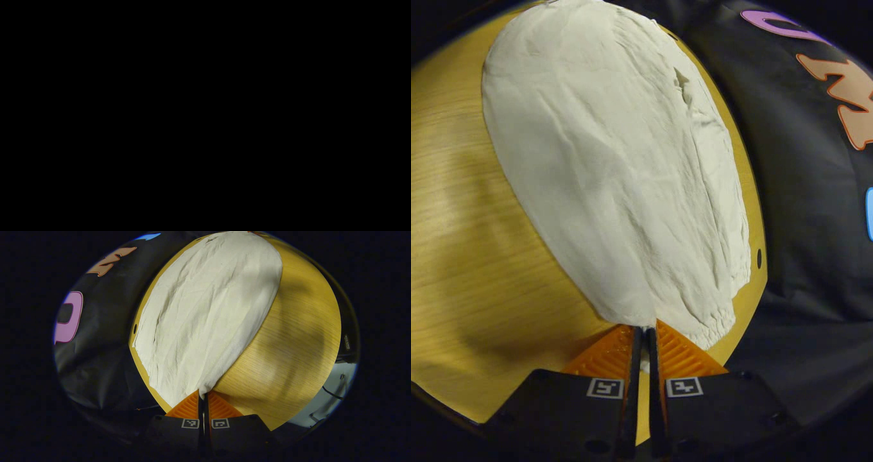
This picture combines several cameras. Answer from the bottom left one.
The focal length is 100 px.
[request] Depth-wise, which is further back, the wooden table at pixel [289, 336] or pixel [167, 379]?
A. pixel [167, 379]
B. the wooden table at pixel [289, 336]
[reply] A. pixel [167, 379]
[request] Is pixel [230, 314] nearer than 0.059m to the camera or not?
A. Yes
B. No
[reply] B. No
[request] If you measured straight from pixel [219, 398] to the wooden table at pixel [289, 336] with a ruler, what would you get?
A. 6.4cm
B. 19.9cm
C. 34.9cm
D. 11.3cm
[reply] D. 11.3cm
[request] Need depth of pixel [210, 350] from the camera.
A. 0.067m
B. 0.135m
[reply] B. 0.135m
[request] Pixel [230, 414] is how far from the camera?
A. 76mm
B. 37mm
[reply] A. 76mm
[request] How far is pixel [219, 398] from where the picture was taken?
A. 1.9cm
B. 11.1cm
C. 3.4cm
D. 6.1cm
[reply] B. 11.1cm
